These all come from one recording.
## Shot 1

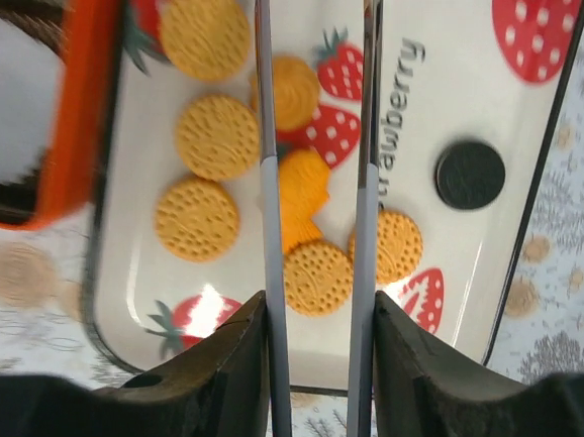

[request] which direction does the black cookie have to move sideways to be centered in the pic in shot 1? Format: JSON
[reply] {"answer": "left"}
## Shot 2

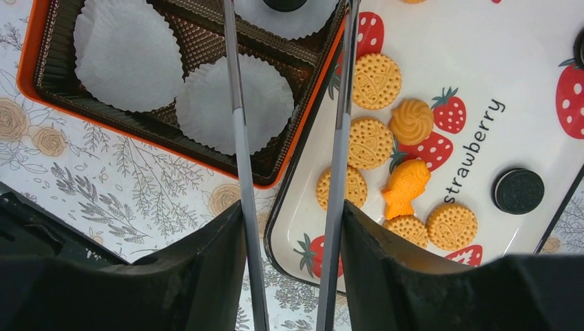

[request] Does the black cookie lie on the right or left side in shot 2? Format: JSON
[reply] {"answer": "right"}
